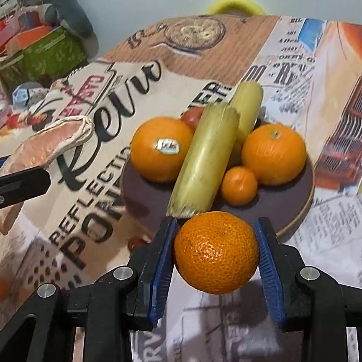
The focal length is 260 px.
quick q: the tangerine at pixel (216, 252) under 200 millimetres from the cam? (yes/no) yes
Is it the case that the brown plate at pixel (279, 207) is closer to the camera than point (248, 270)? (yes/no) no
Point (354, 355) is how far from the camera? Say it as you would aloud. one hundred twenty-three millimetres
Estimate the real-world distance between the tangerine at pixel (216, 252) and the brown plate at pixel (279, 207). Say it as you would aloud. one hundred forty millimetres
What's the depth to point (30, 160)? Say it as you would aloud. one hundred fifty-four millimetres
